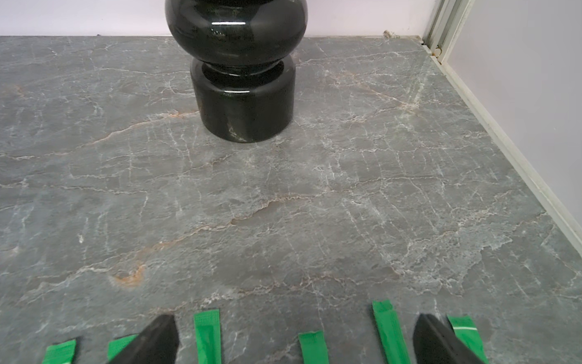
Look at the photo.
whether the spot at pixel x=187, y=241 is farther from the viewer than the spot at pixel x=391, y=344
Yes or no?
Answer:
yes
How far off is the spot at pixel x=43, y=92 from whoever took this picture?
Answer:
28.0cm
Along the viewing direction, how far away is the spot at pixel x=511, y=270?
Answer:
18.8cm
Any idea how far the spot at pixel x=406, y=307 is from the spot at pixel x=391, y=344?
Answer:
2.4cm
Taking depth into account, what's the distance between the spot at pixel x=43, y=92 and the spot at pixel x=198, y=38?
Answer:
21.4cm
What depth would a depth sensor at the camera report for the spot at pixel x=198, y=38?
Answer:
18.2cm
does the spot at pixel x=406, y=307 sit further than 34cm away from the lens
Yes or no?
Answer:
no
